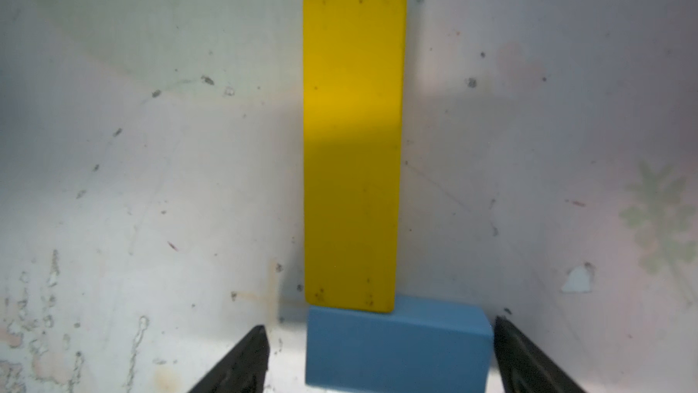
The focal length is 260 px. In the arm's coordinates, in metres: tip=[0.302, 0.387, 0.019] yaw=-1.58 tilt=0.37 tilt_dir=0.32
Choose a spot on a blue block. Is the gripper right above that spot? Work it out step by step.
Blue block: at (398, 350)
Where the gripper would land: (373, 331)
Gap right in the image ≈ 0.009 m
Gap up in the image ≈ 0.002 m
Image right, in the arm's axes = (cos(yaw), sin(yaw)) = (cos(-1.58), sin(-1.58)) = (-0.009, -1.000)
Image up, in the arm's axes = (-sin(yaw), cos(yaw)) = (1.000, -0.009)
Move = gap right × image right + gap up × image up = 0.009 × (-0.009, -1.000) + 0.002 × (1.000, -0.009) = (0.002, -0.009) m
New position = tip + move = (0.302, 0.387) + (0.002, -0.009) = (0.304, 0.378) m
Distance to move = √(0.002² + (-0.009)²) = 0.009 m
Lined up (within 0.02 m)? 0.009 < 0.02, so yes
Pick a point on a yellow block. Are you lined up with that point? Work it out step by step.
Yellow block: at (354, 145)
Where the gripper would land: (373, 331)
Gap right in the image ≈ -0.005 m
Gap up in the image ≈ 0.062 m
Image right, in the arm's axes = (cos(yaw), sin(yaw)) = (cos(-1.58), sin(-1.58)) = (-0.009, -1.000)
Image up, in the arm's axes = (-sin(yaw), cos(yaw)) = (1.000, -0.009)
Move = gap right × image right + gap up × image up = -0.005 × (-0.009, -1.000) + 0.062 × (1.000, -0.009) = (0.062, 0.004) m
New position = tip + move = (0.302, 0.387) + (0.062, 0.004) = (0.364, 0.391) m
Distance to move = √(0.062² + 0.004²) = 0.062 m
Lined up (within 0.02 m)? 0.062 ≥ 0.02, so no
